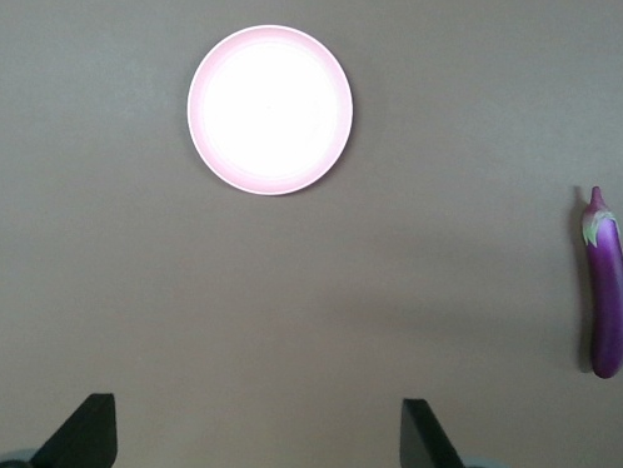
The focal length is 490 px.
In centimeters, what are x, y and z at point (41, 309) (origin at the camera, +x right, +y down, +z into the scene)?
(-36.8, 10.3, 64.0)

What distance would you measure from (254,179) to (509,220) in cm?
33.0

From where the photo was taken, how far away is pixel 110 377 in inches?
25.86

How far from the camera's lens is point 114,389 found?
2.166 feet

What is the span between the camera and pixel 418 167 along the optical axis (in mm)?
618

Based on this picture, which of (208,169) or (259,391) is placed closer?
(208,169)

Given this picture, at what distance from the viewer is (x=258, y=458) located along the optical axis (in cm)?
67.9

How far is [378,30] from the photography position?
1.941 feet

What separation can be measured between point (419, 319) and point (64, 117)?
0.529 meters

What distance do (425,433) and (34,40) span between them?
25.99 inches

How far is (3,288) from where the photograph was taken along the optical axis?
0.635 meters

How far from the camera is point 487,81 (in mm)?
603

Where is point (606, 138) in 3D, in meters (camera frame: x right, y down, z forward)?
(0.365, -0.119, 0.617)

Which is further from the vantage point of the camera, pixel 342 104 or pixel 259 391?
pixel 259 391

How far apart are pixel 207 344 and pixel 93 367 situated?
0.541 ft

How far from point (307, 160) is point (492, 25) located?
274 millimetres

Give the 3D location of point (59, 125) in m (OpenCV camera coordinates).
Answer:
(-0.321, -0.138, 0.602)

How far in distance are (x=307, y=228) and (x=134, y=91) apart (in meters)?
0.276

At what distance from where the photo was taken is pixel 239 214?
0.623 m

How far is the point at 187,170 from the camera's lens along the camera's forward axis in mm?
613

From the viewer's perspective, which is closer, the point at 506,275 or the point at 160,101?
the point at 160,101
